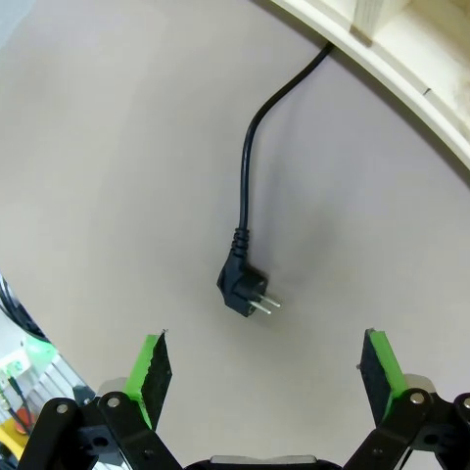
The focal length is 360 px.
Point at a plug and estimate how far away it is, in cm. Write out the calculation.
Position in the image: (241, 283)
Edges: (218, 286), (256, 270)
Apparent size = sqrt((256 - 218)^2 + (286 - 270)^2) = 41 px
True size: about 3.3 cm
Distance from the camera = focal length * true size / apparent size = 360 * 3.3 / 41 = 29.0 cm
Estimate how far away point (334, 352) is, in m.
0.298
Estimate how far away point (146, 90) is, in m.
0.309
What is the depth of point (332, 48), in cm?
27.9
